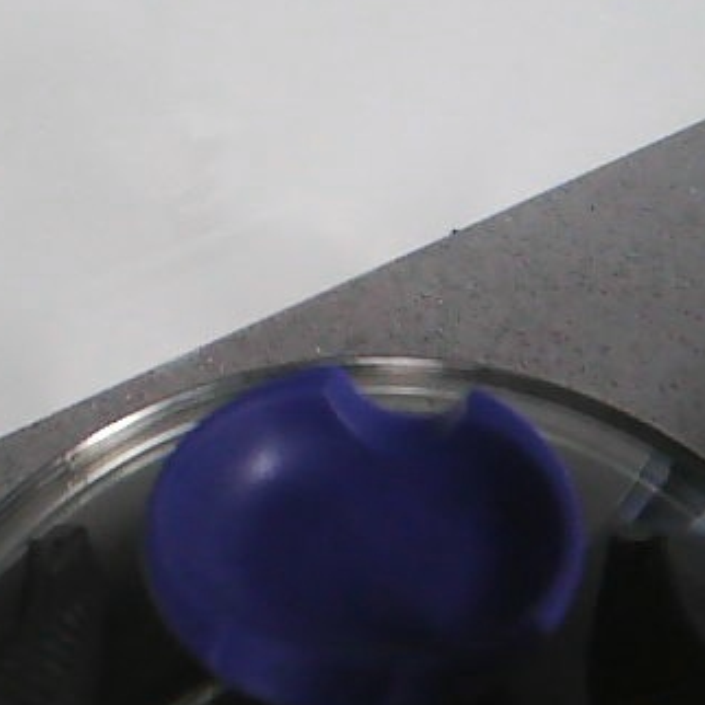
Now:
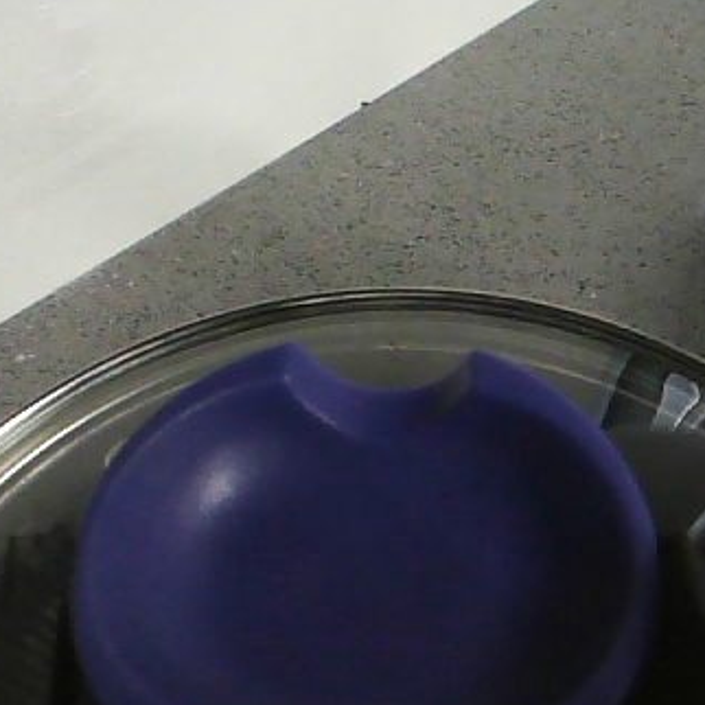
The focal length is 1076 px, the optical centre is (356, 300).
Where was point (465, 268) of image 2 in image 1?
hidden
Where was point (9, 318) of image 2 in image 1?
[111, 387]
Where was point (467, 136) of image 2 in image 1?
[546, 270]
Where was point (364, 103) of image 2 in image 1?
[454, 231]
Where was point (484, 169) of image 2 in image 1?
[558, 301]
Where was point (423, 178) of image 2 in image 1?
[500, 303]
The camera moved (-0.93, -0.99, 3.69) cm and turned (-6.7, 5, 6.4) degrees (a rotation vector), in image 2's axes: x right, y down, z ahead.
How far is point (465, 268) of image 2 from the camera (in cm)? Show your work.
Match in image 1: hidden, so can't triangulate
Estimated depth ≈ 43.5 cm
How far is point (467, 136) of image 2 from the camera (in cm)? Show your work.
Match in image 1: (546, 270)
Lens distortion: small
With the camera's turn undone = (546, 270) rotated by (6.7, -5, -6.4) degrees = (441, 128)
Disparity in x = 441 - 467 = -26 px
Pixels from centre = 441 - 356 = 85 px
Depth = (focal length × move right - pixels from centre × move ahead) / disparity = (1076 × (-0.93) - 85 × 3.69) / (-26) = (-1000.68 - 313.65) / (-26) = -1314.33 / (-26) = 50.6 cm
